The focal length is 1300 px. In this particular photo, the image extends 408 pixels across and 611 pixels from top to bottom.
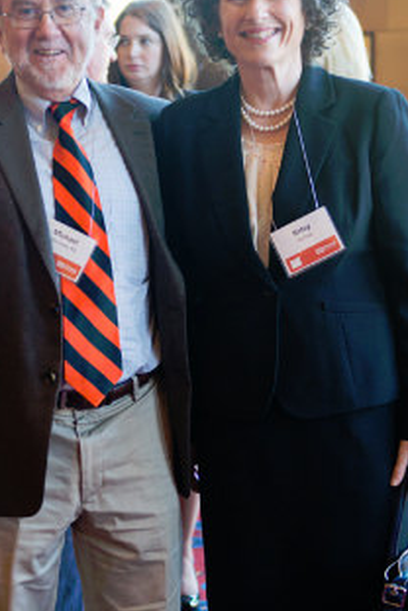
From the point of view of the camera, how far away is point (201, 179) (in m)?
2.06

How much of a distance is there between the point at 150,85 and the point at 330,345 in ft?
5.64

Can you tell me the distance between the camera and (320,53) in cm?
214

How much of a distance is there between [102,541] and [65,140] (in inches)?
25.5

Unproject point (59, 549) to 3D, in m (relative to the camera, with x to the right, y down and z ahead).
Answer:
(-0.23, 0.40, 2.10)

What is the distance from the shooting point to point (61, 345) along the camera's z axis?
1.94 meters

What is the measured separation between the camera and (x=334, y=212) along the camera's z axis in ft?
6.48

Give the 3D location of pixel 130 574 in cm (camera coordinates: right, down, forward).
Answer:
(-12, 44, 209)

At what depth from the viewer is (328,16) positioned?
2.10 meters

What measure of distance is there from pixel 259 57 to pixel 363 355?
484 millimetres

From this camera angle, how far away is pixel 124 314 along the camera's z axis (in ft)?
6.61

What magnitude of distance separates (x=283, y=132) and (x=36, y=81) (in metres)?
0.40

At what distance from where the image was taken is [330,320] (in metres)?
1.96

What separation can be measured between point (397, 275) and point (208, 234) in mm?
294

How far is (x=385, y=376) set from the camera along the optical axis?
6.55 feet

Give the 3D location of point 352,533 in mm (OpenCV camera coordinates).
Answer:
(227, 352, 2023)

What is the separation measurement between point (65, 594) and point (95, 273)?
123 centimetres

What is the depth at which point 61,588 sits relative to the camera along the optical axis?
2960 mm
